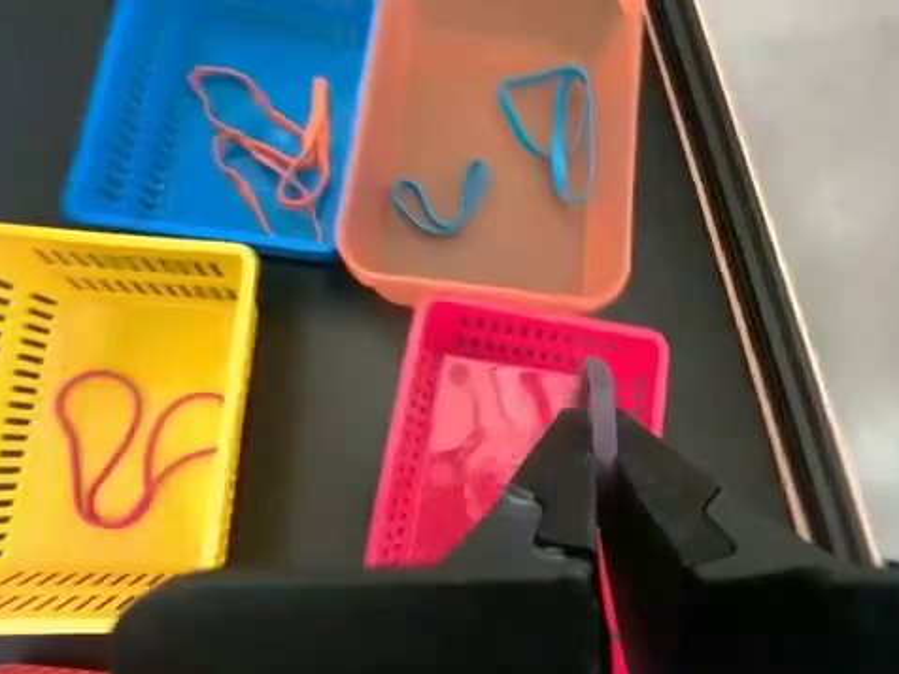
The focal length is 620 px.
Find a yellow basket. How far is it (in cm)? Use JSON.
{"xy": [67, 303], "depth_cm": 28.6}
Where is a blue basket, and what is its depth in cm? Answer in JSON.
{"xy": [146, 185], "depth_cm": 28.5}
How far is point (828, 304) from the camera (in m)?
1.253
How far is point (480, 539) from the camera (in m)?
0.063
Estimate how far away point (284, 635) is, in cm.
3.5
